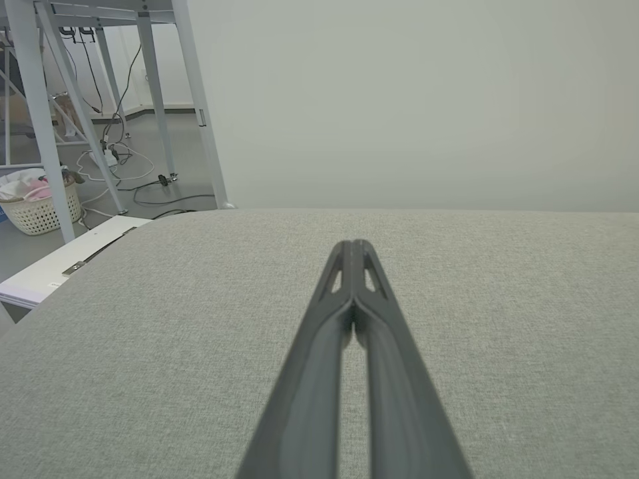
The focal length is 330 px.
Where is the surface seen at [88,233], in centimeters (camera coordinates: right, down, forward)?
(-59.9, -1.7, 86.9)

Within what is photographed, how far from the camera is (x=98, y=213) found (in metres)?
1.347

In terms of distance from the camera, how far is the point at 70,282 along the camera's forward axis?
1.297 ft

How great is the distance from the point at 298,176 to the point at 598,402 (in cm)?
61.6

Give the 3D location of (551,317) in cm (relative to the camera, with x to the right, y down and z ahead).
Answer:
(19.8, 6.7, 26.4)

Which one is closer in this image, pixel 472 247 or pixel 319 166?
pixel 472 247

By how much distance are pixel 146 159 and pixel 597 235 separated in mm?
2118

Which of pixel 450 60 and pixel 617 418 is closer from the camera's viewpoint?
pixel 617 418

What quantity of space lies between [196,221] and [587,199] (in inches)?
29.35

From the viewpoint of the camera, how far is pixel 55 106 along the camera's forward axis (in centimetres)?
222.6

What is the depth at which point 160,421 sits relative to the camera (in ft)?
0.743

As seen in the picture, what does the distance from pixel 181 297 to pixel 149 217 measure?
1.132 meters

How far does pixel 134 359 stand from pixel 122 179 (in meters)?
1.698

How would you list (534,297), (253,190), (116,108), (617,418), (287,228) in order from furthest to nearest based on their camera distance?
(116,108) > (253,190) > (287,228) > (534,297) > (617,418)

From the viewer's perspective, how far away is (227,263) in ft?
1.205

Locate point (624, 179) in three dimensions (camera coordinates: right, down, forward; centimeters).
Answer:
(60.6, -11.8, 58.8)

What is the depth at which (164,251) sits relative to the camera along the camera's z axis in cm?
41.0

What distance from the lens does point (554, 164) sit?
1.964 ft

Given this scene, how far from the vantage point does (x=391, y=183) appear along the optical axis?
2.243 feet

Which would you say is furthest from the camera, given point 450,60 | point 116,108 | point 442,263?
point 116,108

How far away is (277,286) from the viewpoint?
0.327 meters

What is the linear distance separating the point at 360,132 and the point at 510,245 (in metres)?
0.381

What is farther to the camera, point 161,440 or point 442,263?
point 442,263
